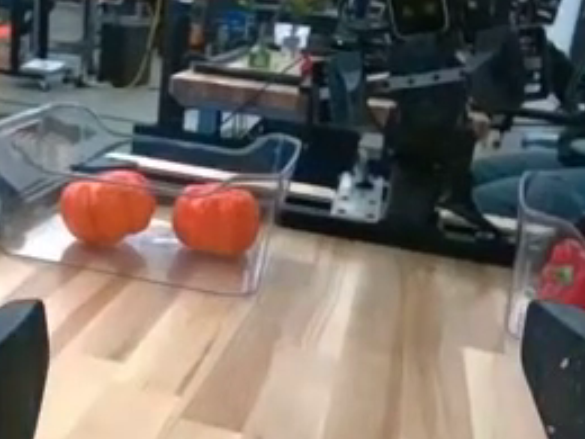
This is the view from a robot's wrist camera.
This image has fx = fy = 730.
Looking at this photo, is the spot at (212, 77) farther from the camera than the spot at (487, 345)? Yes.
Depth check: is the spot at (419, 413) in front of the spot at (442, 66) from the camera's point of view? Yes.
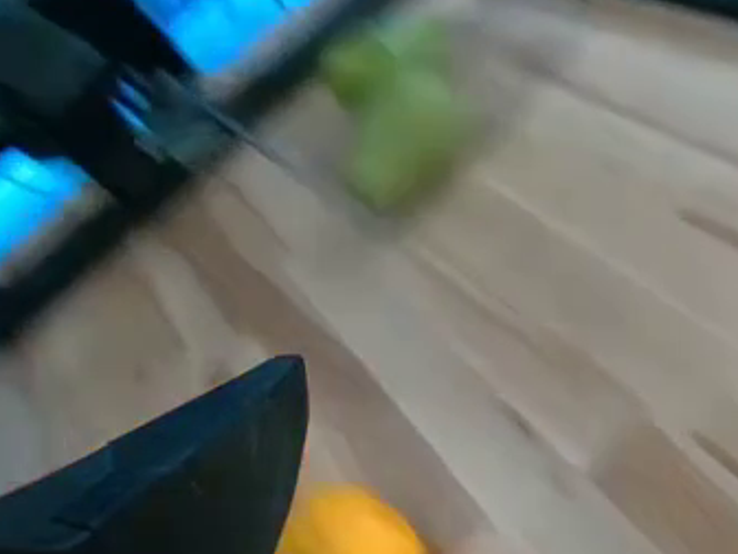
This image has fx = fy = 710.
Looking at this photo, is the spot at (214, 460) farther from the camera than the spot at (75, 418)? No.
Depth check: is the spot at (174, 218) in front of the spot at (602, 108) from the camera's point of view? No.
